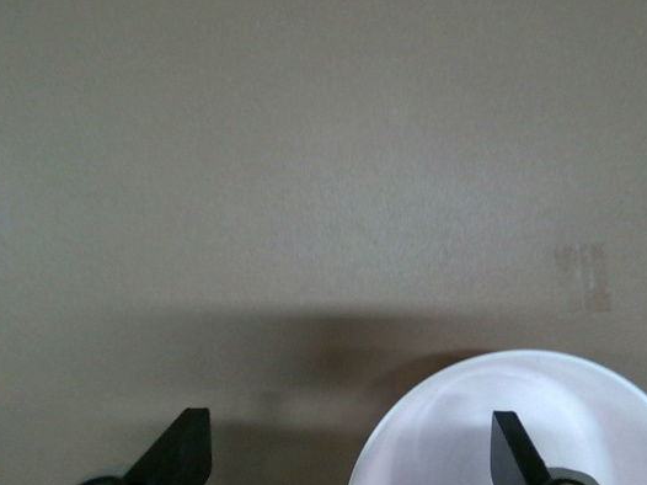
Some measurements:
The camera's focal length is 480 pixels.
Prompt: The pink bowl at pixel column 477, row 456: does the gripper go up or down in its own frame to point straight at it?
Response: Down.

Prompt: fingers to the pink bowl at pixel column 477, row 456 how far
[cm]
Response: Approximately 6.1 centimeters.

